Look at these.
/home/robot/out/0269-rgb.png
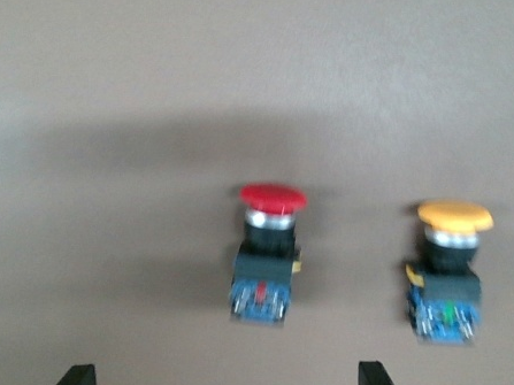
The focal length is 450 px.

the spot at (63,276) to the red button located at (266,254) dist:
5.4 in
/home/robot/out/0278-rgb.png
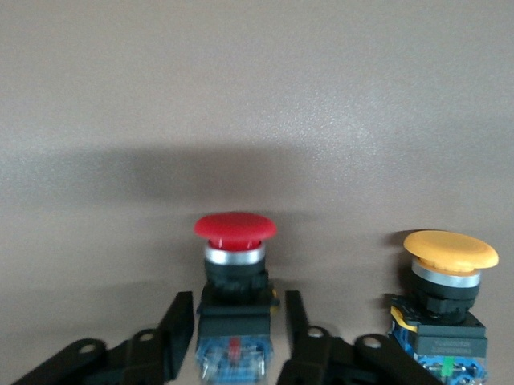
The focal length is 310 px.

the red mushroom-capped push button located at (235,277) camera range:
5.3 in
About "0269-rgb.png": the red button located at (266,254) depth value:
9.9 in
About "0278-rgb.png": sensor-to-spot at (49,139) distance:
6.3 in
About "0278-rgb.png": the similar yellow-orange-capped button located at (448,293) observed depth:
5.4 in
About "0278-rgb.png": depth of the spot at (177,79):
6.1 in
